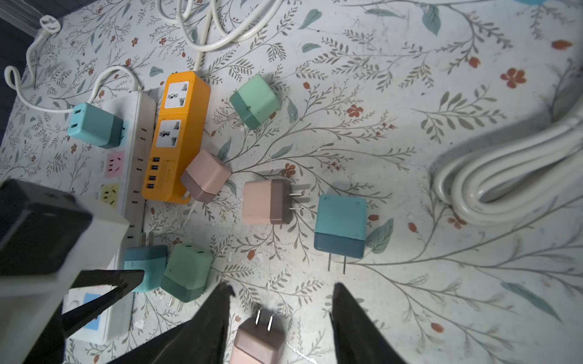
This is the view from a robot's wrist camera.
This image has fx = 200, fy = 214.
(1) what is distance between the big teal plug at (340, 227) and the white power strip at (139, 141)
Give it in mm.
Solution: 286
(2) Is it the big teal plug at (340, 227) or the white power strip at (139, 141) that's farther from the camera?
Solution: white power strip
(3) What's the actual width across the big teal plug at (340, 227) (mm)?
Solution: 40
